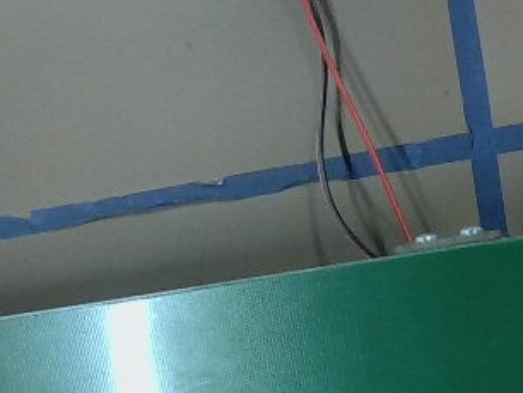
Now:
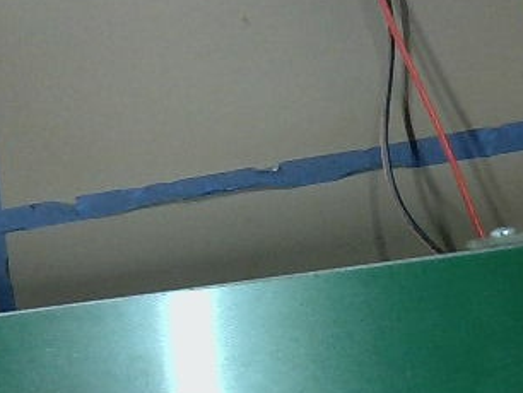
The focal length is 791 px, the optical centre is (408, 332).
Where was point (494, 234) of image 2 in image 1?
[419, 240]
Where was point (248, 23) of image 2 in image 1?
[191, 48]
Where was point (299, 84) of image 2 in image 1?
[241, 105]
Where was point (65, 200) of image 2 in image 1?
[20, 215]
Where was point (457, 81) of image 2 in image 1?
[384, 101]
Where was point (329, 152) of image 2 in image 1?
[269, 167]
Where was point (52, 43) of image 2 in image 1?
[2, 67]
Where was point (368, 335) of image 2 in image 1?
[309, 333]
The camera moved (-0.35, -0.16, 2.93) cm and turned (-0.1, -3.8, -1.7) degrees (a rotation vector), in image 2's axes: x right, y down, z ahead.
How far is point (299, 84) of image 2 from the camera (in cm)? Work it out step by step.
In image 1: (241, 105)
Lens distortion: small
Without the rotation = (241, 105) rotated by (0.1, 3.8, 1.7) degrees = (302, 102)
Shift in y = 102 − 84 = 18 px
Pixels from centre = 102 − 332 = -230 px
Depth = (focal length × move down − pixels from centre × move ahead) ÷ shift = (791 × (-0.16) − (-230) × 2.93) ÷ 18 = (-126.56 − (-673.9)) ÷ 18 = 547.34 ÷ 18 = 30.4 cm
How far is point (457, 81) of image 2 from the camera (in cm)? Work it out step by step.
In image 1: (384, 101)
Lens distortion: small
Without the rotation = (384, 101) rotated by (0.1, 3.8, 1.7) degrees = (443, 100)
Shift in y = 100 − 81 = 19 px
Pixels from centre = 100 − 332 = -232 px
Depth = (focal length × move down − pixels from centre × move ahead) ÷ shift = (791 × (-0.16) − (-232) × 2.93) ÷ 19 = (-126.56 − (-679.76)) ÷ 19 = 553.2 ÷ 19 = 29.1 cm
